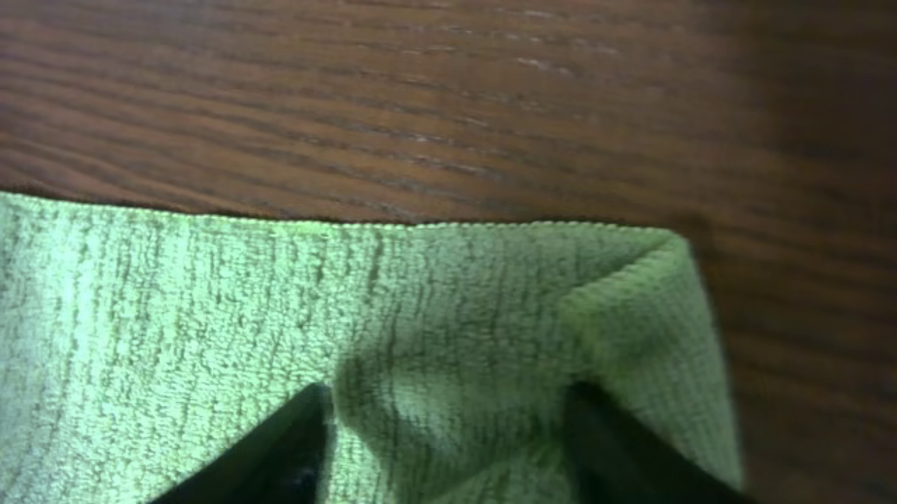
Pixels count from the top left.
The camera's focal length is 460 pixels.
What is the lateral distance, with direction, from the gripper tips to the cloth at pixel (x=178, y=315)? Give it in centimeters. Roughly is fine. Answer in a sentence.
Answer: Taken left-right from the claw, the cloth at pixel (x=178, y=315) is located 7 cm left.
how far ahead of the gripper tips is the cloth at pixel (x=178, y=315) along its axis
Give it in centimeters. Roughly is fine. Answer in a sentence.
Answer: Ignoring sideways offset, the cloth at pixel (x=178, y=315) is ahead of the fingertips along the gripper's pointing direction by 3 cm.
